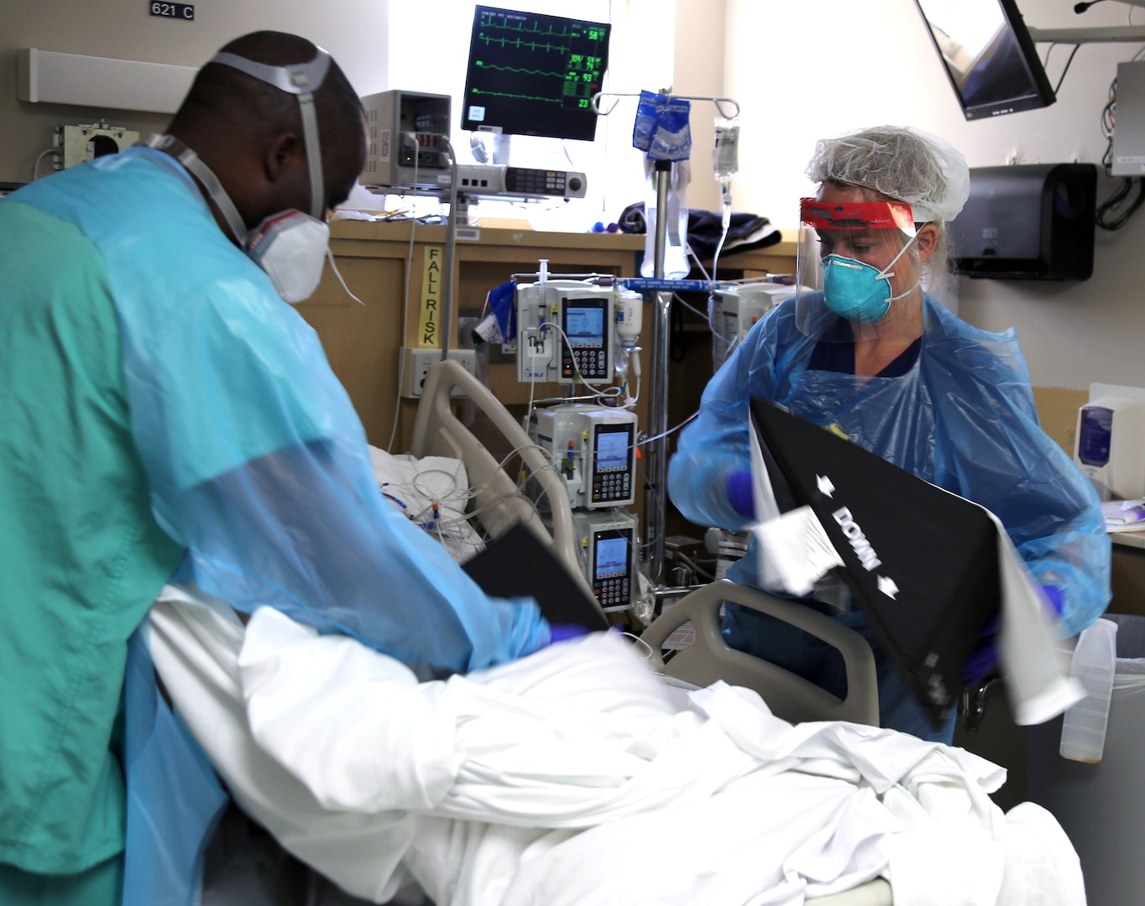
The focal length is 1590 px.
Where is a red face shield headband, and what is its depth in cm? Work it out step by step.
Location: (856, 216)
Endpoints: (799, 211), (914, 219)
Apparent span = sqrt((914 - 799)^2 + (219 - 211)^2) = 115 px
Real span ≈ 18.5 cm
Distance = focal length * real span / apparent span = 1590 * 18.5 / 115 = 255.8 cm
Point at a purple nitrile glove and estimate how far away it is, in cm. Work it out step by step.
Location: (990, 641)
Endpoints: (962, 677), (1059, 588)
Apparent span = sqrt((1059 - 962)^2 + (677 - 588)^2) = 132 px
Real span ≈ 18.1 cm
Distance = focal length * real span / apparent span = 1590 * 18.1 / 132 = 218.0 cm
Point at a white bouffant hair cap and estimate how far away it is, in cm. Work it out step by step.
Location: (898, 169)
Endpoints: (815, 148), (969, 186)
Apparent span = sqrt((969 - 815)^2 + (186 - 148)^2) = 159 px
Real span ≈ 25.7 cm
Distance = focal length * real span / apparent span = 1590 * 25.7 / 159 = 257.0 cm
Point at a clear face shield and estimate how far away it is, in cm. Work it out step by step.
Location: (856, 270)
Endpoints: (843, 190), (869, 339)
Apparent span = sqrt((869 - 843)^2 + (339 - 190)^2) = 151 px
Real span ≈ 24.4 cm
Distance = focal length * real span / apparent span = 1590 * 24.4 / 151 = 256.9 cm
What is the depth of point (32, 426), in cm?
176.4
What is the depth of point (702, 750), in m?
1.92
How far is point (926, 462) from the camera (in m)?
2.48
